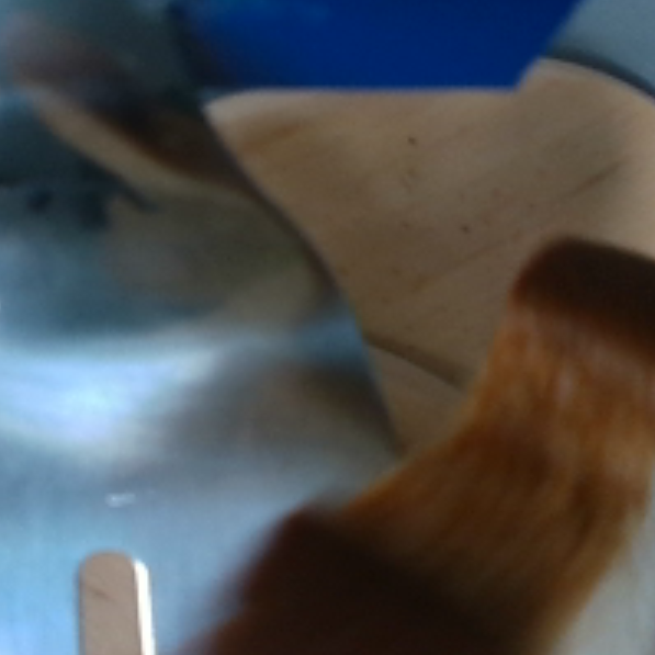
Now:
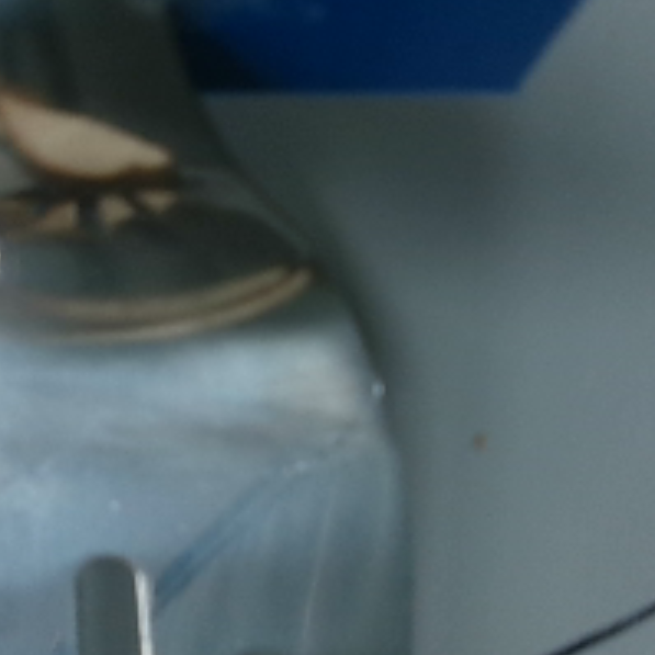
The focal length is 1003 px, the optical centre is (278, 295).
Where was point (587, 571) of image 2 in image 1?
out of view
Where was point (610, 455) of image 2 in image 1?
out of view
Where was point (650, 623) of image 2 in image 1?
out of view
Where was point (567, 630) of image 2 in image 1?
out of view
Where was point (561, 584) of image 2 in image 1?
out of view
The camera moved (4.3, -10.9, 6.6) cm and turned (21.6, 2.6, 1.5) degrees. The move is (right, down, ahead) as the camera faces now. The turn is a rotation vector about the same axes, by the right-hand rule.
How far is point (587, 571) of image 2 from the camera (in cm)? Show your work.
In image 1: out of view, so can't triangulate
Depth ≈ 10.5 cm
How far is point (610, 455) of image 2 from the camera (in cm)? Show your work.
In image 1: out of view, so can't triangulate
Depth ≈ 10.5 cm
